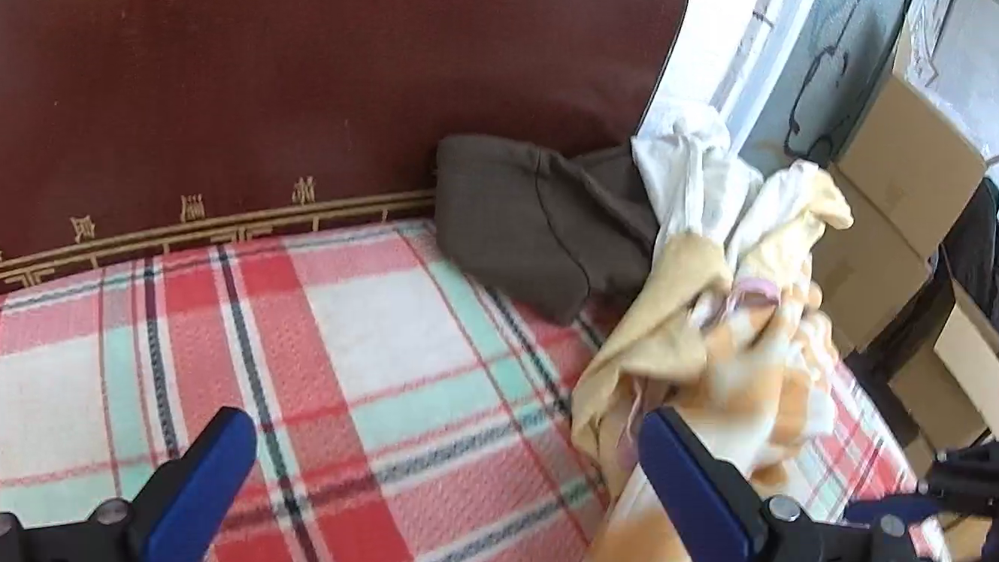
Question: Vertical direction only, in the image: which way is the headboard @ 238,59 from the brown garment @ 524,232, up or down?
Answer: up

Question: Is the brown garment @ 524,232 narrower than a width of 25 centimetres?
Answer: Yes.

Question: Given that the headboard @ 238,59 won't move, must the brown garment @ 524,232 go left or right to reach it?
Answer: left

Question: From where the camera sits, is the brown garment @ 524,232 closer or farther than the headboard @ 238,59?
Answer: farther

